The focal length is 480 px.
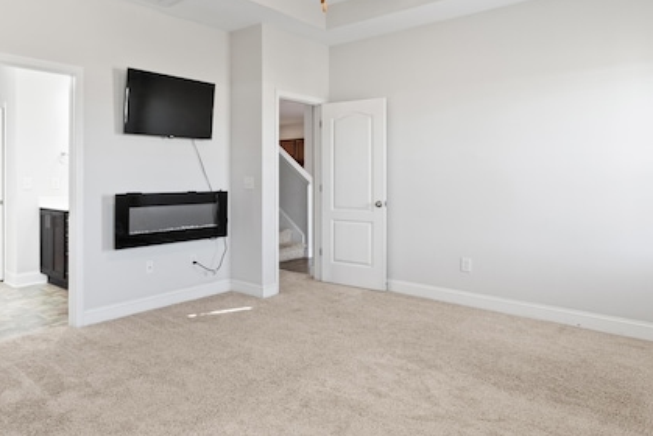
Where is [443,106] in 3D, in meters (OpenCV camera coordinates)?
(1.12, -1.11, 4.84)

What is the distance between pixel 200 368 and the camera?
299 centimetres

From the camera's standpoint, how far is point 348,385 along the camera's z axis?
2.87 metres

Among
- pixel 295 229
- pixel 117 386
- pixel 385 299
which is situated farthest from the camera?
pixel 295 229

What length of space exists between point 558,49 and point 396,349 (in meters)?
2.84

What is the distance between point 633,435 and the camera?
8.29 feet

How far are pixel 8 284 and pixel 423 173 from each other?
467 centimetres

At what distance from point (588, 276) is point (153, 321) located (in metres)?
3.58

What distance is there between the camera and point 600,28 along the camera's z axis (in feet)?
13.3

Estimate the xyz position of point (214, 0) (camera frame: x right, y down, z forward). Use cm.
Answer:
(-98, -189, 393)

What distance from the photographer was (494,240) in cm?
465

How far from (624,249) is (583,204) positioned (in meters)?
0.43

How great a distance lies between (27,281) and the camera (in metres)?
4.92

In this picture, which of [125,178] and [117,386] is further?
[125,178]

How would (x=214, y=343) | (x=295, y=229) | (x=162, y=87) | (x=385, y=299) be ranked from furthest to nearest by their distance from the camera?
1. (x=295, y=229)
2. (x=385, y=299)
3. (x=162, y=87)
4. (x=214, y=343)

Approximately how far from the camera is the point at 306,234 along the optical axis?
7342 mm

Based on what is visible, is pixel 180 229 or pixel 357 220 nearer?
pixel 180 229

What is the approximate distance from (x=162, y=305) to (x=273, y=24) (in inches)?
116

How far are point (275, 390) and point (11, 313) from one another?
108 inches

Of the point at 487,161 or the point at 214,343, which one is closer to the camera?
the point at 214,343

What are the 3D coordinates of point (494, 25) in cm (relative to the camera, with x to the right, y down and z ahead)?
(151, -177, 451)

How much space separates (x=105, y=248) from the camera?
3.84 metres

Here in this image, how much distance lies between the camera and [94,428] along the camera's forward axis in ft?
7.18
